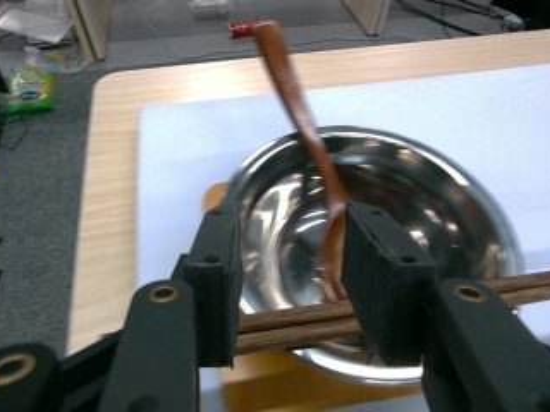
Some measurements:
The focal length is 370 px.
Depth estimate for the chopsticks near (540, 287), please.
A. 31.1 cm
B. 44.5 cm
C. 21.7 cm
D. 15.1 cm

D

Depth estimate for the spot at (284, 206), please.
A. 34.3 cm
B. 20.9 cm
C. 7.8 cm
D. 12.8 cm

B

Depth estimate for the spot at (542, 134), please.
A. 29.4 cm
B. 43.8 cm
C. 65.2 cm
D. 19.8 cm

A

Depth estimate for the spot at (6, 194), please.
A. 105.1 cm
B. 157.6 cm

A

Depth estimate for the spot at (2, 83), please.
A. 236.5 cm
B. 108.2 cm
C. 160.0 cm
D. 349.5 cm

B

